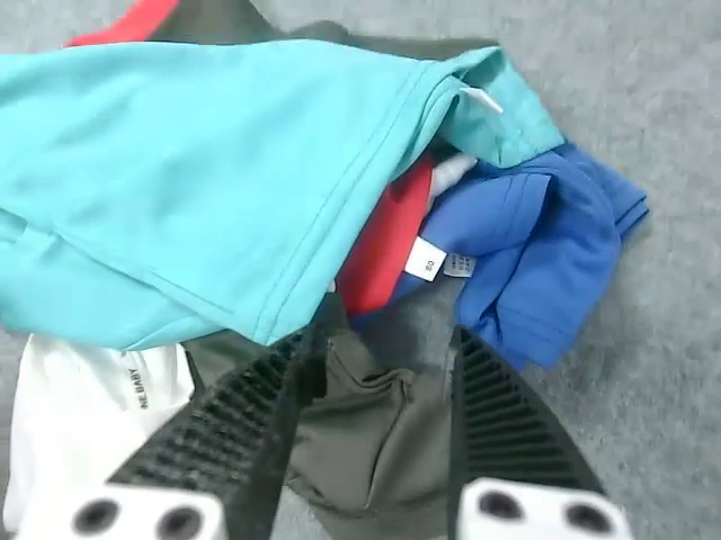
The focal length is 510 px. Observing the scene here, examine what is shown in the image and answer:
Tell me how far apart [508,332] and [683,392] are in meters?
0.09

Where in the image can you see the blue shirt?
[541,264]

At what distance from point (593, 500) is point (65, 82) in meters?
0.28

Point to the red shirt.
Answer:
(383, 241)

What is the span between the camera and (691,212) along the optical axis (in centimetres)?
27.4

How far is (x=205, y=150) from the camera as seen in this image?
228mm

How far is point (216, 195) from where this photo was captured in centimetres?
22.3

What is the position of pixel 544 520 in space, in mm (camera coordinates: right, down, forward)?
(27, 36, 72)

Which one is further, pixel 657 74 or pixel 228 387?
pixel 657 74

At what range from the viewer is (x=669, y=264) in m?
0.27

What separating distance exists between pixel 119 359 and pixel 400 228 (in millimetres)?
151

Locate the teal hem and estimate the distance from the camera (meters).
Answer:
(339, 225), 0.203 meters

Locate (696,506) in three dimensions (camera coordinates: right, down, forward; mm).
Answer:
(157, 112, 233)

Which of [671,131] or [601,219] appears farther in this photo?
[671,131]

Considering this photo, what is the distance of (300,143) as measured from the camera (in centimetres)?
22.2

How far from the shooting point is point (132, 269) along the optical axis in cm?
21.9

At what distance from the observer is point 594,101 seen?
29.7 cm

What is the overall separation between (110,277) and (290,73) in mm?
121

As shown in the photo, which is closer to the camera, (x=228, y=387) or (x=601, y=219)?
(x=228, y=387)

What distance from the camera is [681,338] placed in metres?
0.26

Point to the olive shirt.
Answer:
(383, 432)
